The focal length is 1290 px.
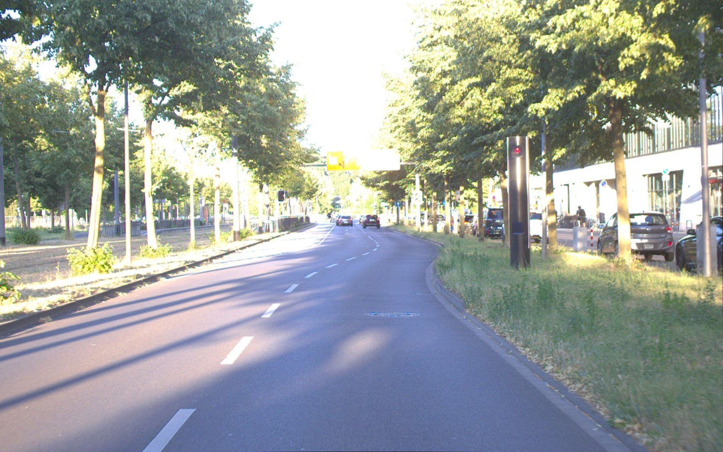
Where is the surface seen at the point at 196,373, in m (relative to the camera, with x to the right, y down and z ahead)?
(-1.62, 1.51, 12.87)

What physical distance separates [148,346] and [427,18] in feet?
76.9

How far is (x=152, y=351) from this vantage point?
14927mm

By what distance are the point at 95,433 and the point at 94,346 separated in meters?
6.72

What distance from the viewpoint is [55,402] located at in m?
10.9

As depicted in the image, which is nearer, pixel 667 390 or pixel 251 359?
pixel 667 390

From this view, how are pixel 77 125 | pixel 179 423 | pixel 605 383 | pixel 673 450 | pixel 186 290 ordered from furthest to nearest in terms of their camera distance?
pixel 77 125, pixel 186 290, pixel 605 383, pixel 179 423, pixel 673 450

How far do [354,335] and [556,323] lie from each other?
2.64 m

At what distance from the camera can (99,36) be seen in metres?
27.3

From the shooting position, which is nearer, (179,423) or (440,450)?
(440,450)

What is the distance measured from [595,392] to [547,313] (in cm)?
646

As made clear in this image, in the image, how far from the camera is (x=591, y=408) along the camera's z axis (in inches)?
401

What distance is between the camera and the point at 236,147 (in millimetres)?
58993

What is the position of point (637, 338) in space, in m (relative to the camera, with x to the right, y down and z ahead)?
(3.11, 1.30, 14.42)

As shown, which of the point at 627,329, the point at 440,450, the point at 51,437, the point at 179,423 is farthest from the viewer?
the point at 627,329

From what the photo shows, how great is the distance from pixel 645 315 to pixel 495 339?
7.02ft

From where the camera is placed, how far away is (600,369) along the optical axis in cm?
1158

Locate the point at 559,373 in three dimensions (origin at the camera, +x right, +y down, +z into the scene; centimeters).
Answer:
(190, 142, 1220)

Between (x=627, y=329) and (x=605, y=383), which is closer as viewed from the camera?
(x=605, y=383)

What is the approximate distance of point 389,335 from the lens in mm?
17056

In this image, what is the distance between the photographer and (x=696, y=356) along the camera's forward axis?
12.7 metres

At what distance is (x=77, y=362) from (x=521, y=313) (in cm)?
600

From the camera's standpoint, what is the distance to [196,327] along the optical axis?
59.4ft
